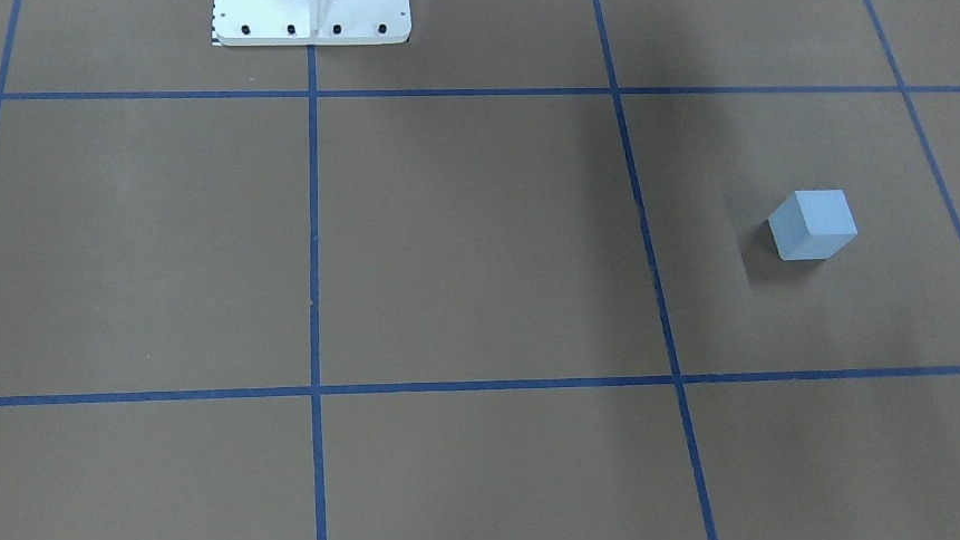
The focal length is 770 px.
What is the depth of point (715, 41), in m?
1.068
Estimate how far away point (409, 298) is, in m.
0.884
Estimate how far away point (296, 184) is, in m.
0.933
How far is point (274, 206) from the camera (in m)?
0.927
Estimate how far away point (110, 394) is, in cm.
81.9
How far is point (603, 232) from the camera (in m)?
0.931
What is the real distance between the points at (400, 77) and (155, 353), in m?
0.476
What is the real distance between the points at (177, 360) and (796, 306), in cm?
71.8
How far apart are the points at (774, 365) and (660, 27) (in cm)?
49.6
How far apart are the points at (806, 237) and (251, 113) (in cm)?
68.1
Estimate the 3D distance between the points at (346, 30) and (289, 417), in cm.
52.5
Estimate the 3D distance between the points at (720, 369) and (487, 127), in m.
0.405
